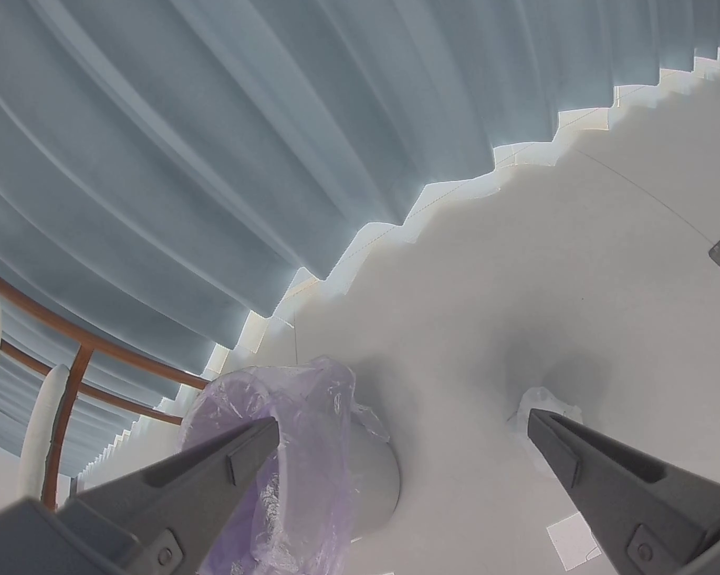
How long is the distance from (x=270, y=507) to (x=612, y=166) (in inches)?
29.59

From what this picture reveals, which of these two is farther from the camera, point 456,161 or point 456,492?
point 456,161

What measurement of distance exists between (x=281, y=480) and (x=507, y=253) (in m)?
0.467

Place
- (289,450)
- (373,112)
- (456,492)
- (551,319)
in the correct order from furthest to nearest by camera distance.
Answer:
(373,112)
(551,319)
(456,492)
(289,450)

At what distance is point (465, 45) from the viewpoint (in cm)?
36.1

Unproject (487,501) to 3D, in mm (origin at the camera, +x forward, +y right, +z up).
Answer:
(267, 153, -279)

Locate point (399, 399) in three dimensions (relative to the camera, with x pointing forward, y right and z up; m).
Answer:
(0.422, 0.061, -0.184)

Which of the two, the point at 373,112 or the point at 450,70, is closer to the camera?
the point at 450,70

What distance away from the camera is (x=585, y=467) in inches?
2.00

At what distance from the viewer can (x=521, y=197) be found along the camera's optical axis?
18.98 inches

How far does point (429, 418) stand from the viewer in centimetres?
37.7

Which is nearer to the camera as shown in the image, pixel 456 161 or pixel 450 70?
pixel 450 70

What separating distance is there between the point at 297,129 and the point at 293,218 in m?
0.177

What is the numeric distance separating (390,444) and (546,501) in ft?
0.788

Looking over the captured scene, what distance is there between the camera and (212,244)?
577 millimetres

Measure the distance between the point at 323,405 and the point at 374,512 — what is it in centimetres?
19.4

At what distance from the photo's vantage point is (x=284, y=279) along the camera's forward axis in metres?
0.714

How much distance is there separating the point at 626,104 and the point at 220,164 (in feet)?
3.178

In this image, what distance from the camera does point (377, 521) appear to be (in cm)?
30.9

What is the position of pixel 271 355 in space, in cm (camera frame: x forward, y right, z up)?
(68.7, -23.1, -17.3)

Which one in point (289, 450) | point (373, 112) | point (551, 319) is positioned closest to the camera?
point (289, 450)

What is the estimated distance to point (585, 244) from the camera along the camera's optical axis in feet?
1.157

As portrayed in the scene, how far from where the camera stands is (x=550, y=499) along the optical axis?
223 mm
